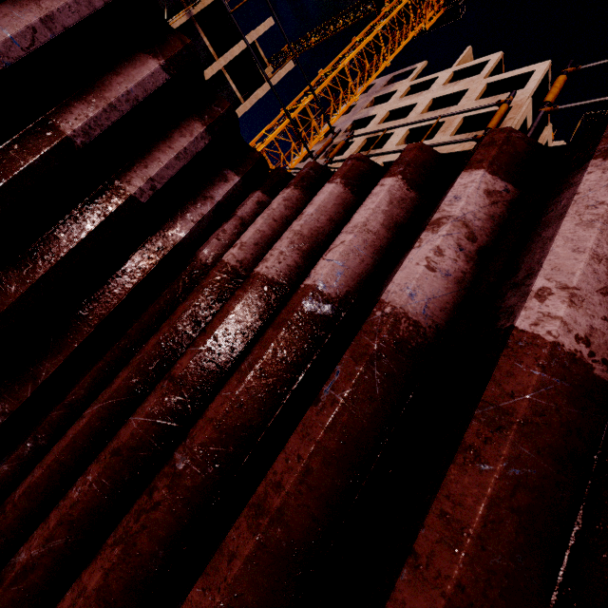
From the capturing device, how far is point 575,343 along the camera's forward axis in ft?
2.95

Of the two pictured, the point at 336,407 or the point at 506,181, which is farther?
the point at 506,181

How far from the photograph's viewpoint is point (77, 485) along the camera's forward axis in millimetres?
1570

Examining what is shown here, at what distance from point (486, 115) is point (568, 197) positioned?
24061 millimetres

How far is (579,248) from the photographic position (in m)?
1.02

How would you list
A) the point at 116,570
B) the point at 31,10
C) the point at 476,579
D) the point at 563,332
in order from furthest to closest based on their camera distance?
the point at 31,10, the point at 116,570, the point at 563,332, the point at 476,579

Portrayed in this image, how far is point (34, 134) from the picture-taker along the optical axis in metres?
2.03

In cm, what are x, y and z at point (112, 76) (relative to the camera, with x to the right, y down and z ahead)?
(-141, -167, 223)

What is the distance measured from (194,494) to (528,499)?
3.90 ft

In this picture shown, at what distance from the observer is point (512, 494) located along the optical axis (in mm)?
760

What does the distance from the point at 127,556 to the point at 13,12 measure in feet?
9.94

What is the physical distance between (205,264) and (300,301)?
1.41 m

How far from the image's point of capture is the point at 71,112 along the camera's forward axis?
83.0 inches

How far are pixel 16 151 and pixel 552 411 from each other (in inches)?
121

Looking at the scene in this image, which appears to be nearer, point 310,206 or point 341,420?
point 341,420

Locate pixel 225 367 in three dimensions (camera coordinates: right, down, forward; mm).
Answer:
(-456, 368, 1770)

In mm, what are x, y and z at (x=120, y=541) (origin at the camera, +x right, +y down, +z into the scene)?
(-739, 956, 1222)

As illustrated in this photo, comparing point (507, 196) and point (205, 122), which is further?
point (205, 122)

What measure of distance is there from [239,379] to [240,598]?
76 centimetres

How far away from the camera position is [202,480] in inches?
51.1

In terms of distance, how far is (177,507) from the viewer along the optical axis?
1.26 m

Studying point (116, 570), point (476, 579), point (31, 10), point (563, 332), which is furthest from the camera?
point (31, 10)

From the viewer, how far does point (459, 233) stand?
1.38m
